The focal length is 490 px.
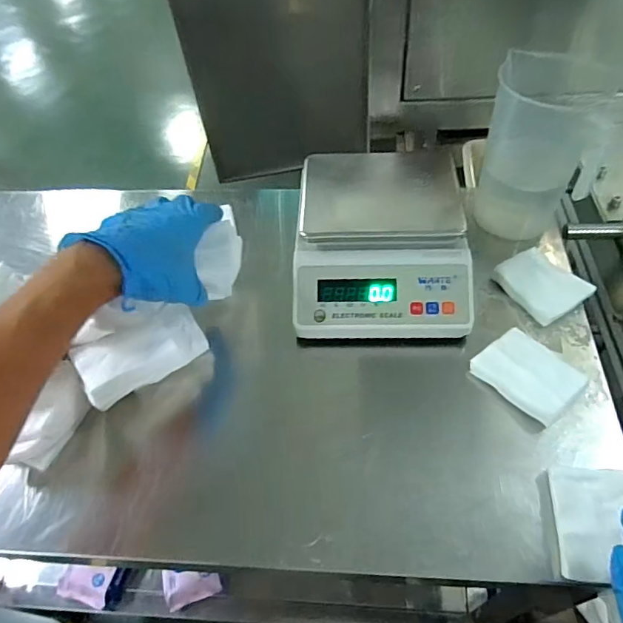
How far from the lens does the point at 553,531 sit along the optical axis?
386 millimetres

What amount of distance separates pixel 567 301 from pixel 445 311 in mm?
140

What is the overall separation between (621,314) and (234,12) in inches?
59.10

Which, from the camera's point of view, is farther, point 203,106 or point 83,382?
point 203,106

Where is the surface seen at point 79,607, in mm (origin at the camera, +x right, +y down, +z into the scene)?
(-427, 545, 862)

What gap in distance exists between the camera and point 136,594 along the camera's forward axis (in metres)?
0.880

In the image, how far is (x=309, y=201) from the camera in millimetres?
554

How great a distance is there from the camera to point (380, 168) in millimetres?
569

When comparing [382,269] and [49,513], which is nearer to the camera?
[49,513]

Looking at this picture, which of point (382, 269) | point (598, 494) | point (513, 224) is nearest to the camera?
point (598, 494)

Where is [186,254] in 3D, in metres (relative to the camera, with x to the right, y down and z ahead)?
(-0.120, -0.054, 0.478)

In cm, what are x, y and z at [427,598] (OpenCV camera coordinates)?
(20.6, 51.0, 81.8)

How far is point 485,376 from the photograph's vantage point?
0.474 metres

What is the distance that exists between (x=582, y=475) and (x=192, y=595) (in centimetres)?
73.9

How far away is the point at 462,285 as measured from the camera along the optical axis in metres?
0.503

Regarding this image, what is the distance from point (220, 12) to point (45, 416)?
153.6cm

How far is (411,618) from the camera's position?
0.813 metres

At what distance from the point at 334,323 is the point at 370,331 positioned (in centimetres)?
3.8

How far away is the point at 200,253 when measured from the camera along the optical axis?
488 mm

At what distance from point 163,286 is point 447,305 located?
11.07 inches

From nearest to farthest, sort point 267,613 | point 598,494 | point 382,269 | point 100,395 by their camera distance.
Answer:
point 598,494
point 100,395
point 382,269
point 267,613

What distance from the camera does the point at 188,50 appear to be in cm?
164.0

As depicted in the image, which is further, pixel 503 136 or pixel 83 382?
pixel 503 136
